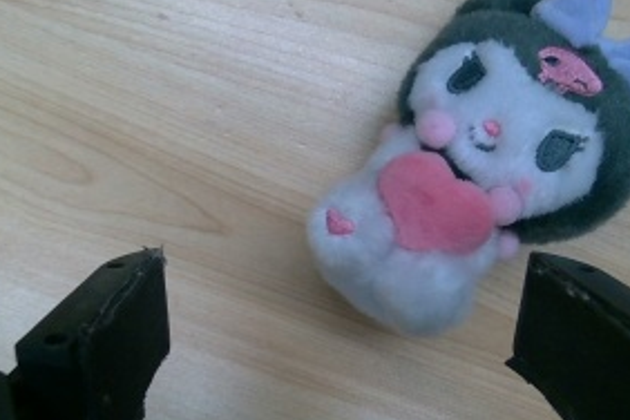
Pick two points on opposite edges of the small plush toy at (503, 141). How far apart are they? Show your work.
Physical size ~ 6.9 cm
Endpoints: (438, 37), (564, 238)
Size in pixels = sqrt((564 - 438)**2 + (238 - 37)**2) = 237 px
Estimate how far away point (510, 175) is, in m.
0.129
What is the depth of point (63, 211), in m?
0.166
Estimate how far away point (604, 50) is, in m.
0.134
